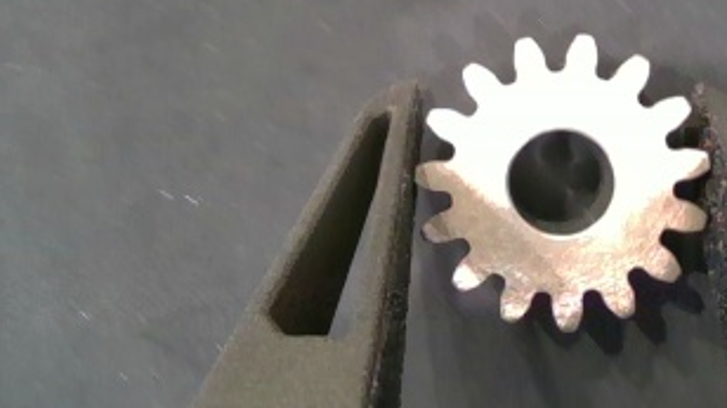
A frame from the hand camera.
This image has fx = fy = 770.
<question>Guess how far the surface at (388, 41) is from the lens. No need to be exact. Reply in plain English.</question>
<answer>The distance from the camera to the surface at (388, 41) comes out to 13 cm.</answer>
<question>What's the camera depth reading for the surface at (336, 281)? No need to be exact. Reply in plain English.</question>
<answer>The camera sees the surface at (336, 281) at a depth of 10 cm.</answer>
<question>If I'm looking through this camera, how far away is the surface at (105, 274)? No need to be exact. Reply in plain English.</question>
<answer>The distance from the camera to the surface at (105, 274) comes out to 15 cm.</answer>
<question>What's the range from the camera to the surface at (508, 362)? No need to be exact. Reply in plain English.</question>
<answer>The picture puts the surface at (508, 362) at a depth of 13 cm.</answer>
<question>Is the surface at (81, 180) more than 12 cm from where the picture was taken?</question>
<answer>Yes.</answer>
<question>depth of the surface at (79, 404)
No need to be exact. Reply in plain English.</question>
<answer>The distance between the lens and the surface at (79, 404) is 15 cm.</answer>
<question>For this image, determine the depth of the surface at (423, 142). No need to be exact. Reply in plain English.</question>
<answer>Relative to the camera, the surface at (423, 142) sits at a depth of 13 cm.</answer>
